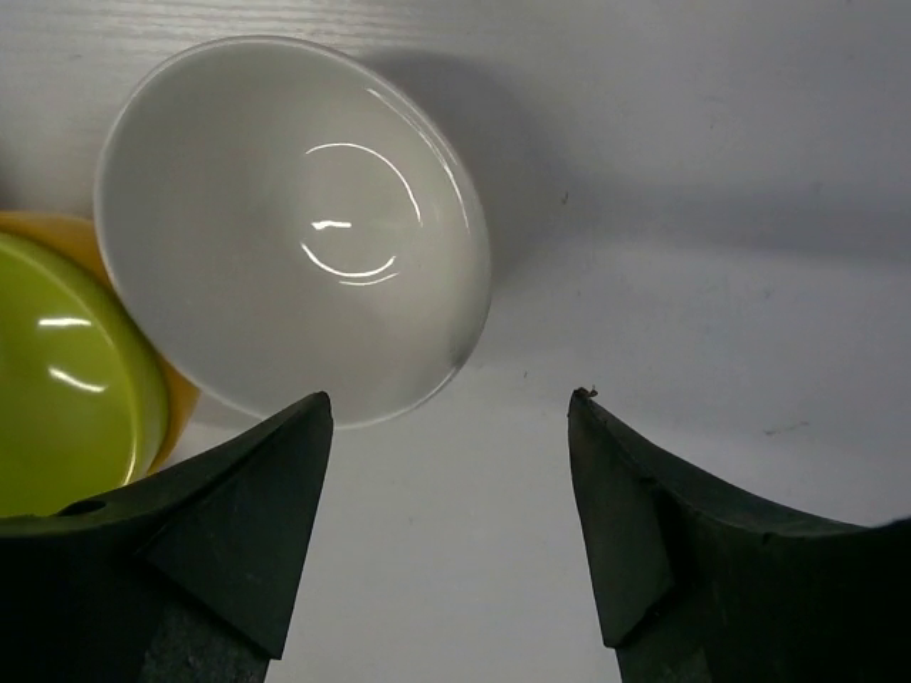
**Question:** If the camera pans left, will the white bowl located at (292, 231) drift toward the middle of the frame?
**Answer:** yes

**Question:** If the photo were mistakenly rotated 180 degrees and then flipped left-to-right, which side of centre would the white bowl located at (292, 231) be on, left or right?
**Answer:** left

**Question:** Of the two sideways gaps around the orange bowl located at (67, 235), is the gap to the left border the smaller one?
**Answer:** yes

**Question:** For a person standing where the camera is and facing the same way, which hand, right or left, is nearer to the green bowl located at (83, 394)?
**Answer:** left

